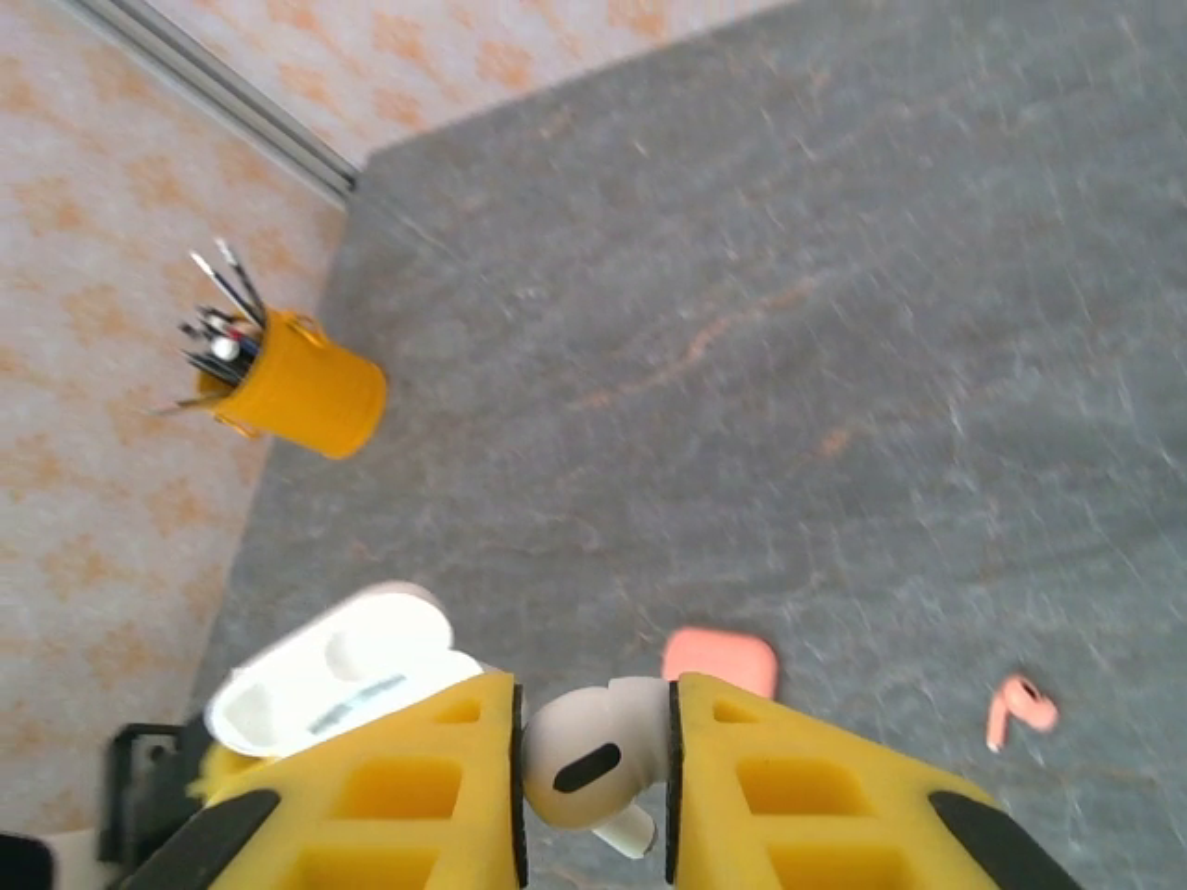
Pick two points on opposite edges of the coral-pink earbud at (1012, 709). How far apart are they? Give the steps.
Physical size ≈ 2.4 cm
Endpoints: (989, 719), (1046, 697)
Size in the image = √((1046 - 989)² + (719 - 697)²) = 61 px
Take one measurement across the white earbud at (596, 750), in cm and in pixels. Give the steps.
Physical size ≈ 1.7 cm
Endpoints: (596, 688), (596, 833)
Size in the image = 833 - 688 = 145 px
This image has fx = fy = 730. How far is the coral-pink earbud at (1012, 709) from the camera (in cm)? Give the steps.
Depth = focal length · physical size / size in the image = 730 · 2.4 / 61 = 28.7 cm
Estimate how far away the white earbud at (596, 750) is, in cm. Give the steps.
Depth = focal length · physical size / size in the image = 730 · 1.7 / 145 = 8.6 cm
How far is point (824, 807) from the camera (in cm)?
7.1
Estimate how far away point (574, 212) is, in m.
0.572
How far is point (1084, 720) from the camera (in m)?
0.290
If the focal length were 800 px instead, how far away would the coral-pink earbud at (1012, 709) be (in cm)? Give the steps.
Depth = focal length · physical size / size in the image = 800 · 2.4 / 61 = 31.5 cm
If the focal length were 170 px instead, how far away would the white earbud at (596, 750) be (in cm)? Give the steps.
Depth = focal length · physical size / size in the image = 170 · 1.7 / 145 = 2.0 cm
